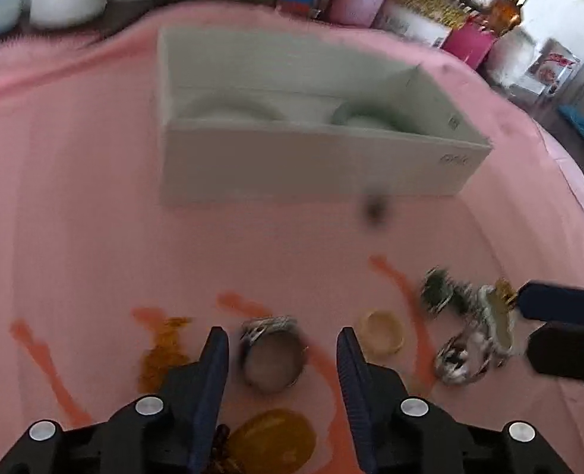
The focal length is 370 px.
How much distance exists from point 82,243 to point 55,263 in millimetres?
15

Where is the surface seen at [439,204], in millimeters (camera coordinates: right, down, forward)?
(94, -21, 218)

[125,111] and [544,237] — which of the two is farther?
[544,237]

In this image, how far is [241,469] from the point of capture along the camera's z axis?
9.9cm

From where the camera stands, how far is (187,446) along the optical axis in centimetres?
6.7

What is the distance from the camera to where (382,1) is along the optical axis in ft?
1.130

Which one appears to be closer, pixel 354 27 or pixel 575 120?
pixel 354 27

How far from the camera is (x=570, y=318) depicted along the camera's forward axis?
0.129 meters

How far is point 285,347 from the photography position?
132mm

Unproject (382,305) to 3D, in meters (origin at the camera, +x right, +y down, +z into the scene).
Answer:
(0.041, 0.031, 0.162)

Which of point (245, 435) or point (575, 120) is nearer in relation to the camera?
point (245, 435)

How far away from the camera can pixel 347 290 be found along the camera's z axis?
161 mm

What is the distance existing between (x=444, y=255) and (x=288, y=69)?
0.485 ft

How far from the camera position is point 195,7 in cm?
22.9

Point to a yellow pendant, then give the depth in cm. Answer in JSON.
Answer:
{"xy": [274, 442], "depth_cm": 10.0}

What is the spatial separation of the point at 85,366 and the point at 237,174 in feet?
0.325

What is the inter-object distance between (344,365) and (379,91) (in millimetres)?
211

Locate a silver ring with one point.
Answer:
[274,356]

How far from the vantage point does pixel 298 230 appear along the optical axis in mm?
172
